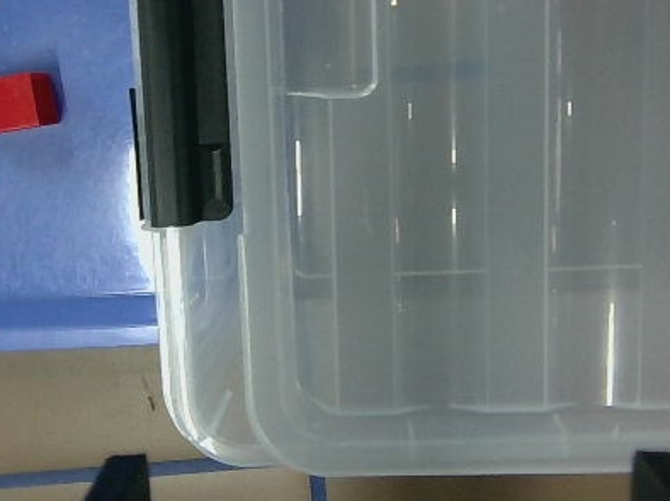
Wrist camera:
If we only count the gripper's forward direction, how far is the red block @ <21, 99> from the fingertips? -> 0.30 meters
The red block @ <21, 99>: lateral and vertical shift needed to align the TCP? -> 0.19 meters to the left, 0.07 meters up
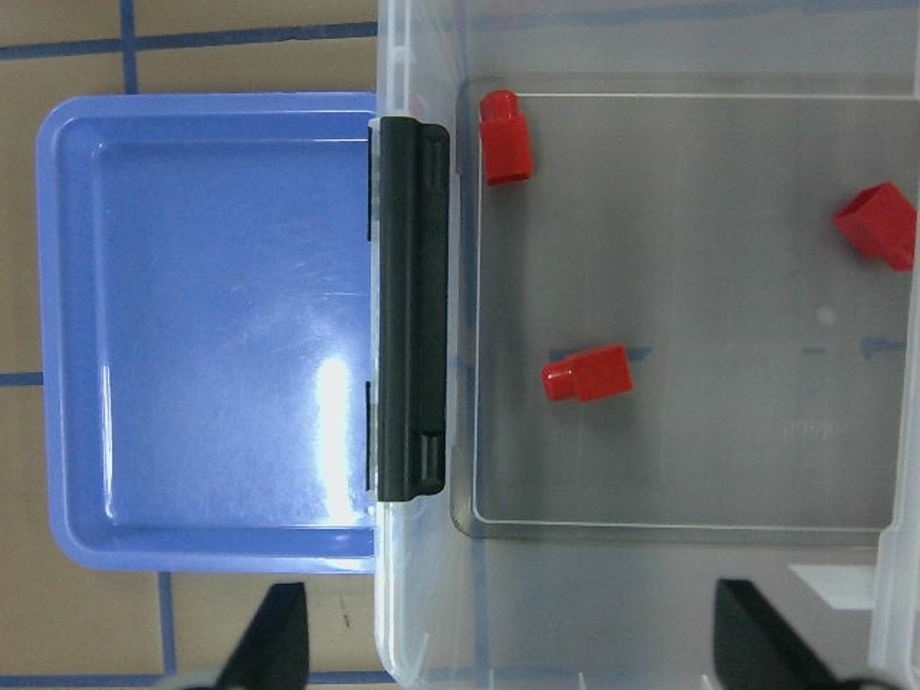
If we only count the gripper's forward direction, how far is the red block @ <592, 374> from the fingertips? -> 0.29 meters
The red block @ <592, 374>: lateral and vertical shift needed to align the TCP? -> 0.07 meters to the right, 0.01 meters up
